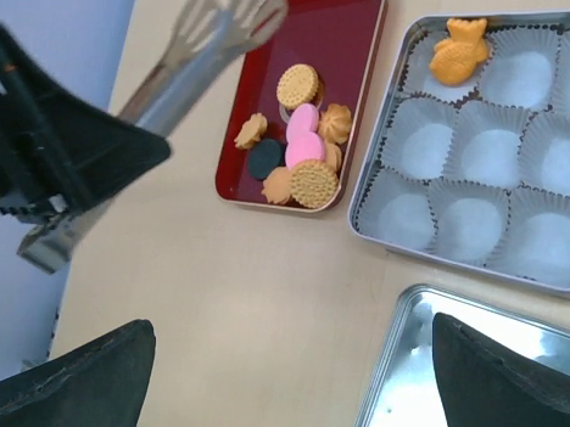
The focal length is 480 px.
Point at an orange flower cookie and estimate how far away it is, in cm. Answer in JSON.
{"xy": [336, 118], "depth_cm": 45.6}
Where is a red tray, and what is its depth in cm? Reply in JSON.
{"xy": [331, 29], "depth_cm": 49.7}
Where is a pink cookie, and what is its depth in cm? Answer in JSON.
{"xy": [307, 147], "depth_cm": 45.1}
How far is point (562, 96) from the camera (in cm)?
33.1
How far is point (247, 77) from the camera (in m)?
0.543
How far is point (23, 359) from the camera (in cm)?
72.8
